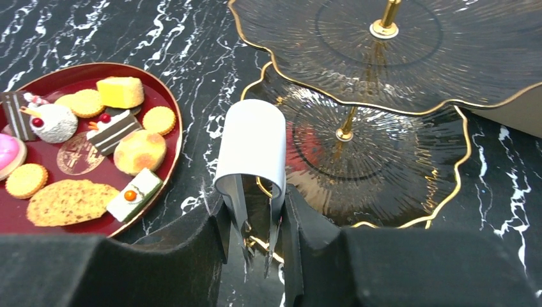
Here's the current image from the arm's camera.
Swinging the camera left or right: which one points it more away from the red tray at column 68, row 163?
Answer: right
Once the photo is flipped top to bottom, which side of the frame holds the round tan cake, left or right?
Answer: left
